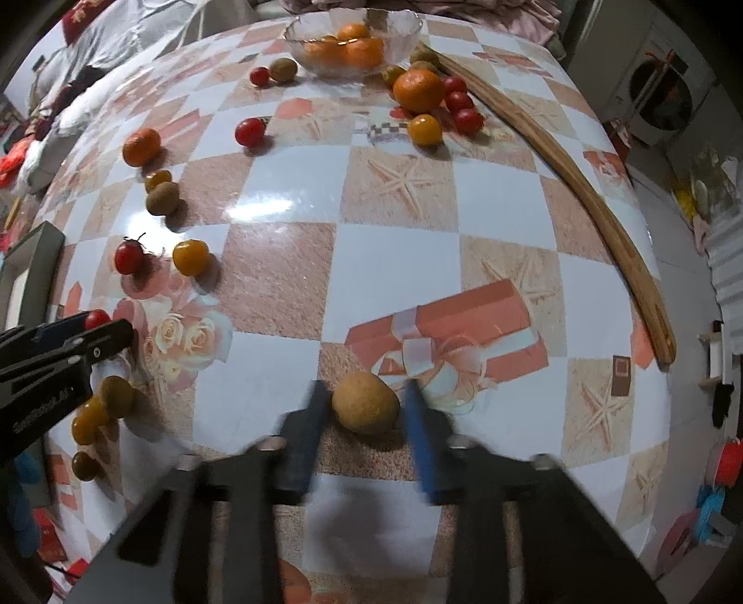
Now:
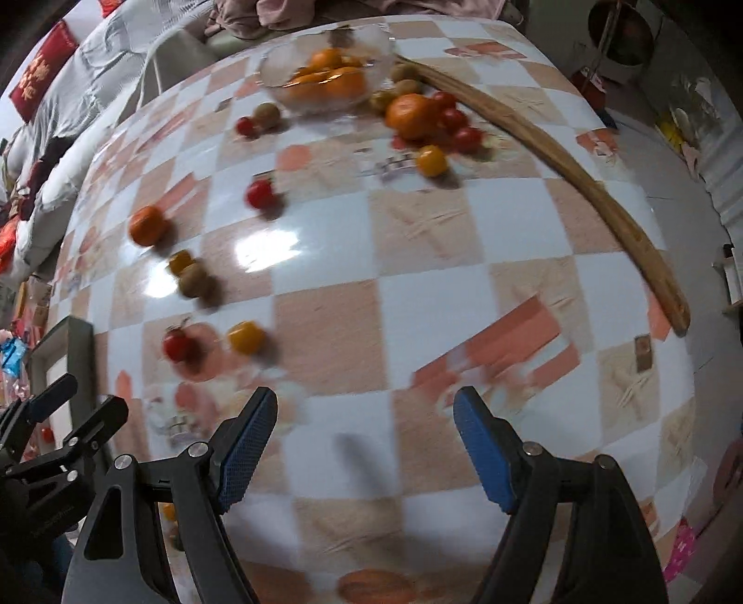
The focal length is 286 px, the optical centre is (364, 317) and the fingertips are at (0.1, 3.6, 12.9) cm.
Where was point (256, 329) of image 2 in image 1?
[201, 248]
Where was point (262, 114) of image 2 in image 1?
[277, 66]
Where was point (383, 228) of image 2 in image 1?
[358, 180]
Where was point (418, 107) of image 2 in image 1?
[424, 81]
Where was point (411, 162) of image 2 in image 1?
[405, 130]
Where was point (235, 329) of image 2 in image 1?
[180, 244]
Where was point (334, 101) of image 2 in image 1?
[348, 68]
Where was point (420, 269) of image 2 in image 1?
[386, 223]
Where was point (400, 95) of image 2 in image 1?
[410, 70]
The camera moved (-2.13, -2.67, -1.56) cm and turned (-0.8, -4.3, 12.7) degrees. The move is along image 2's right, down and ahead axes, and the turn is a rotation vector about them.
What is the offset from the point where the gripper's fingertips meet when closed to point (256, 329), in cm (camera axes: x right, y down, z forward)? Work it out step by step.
In image 1: (201, 248)
Lens distortion: too large to triangulate
Estimated depth ~ 15.5 cm
Right of the camera ~ -6.2 cm
Down from the camera ~ 0.7 cm
From the fingertips = (right, down, depth) - fingertips = (-6.2, 0.7, 15.5) - (0.1, 3.6, 12.9) = (-6.3, -2.9, 2.6) cm
Between the fingers? no
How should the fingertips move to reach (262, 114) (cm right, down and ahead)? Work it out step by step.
In image 1: (277, 66)
Lens distortion: too large to triangulate
Estimated depth ~ 19.0 cm
Right of the camera ~ -8.9 cm
Down from the camera ~ -17.6 cm
From the fingertips = (right, down, depth) - fingertips = (-8.9, -17.6, 19.0) - (0.1, 3.6, 12.9) = (-9.0, -21.2, 6.1) cm
Between the fingers? no
